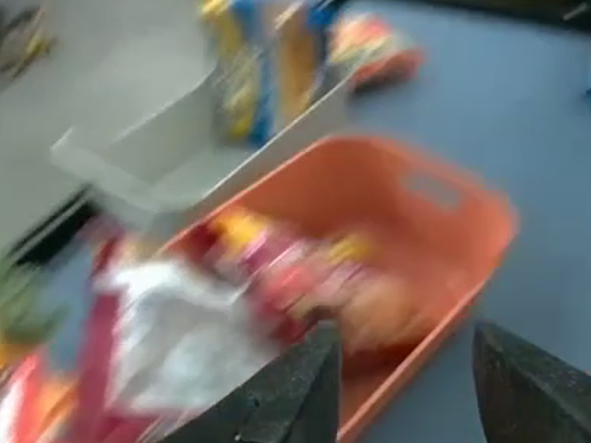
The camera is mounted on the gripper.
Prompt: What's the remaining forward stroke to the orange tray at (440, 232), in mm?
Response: 238 millimeters

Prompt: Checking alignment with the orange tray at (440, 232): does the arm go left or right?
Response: Right

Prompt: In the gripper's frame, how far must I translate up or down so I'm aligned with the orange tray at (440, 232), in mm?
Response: Down by 52 millimeters

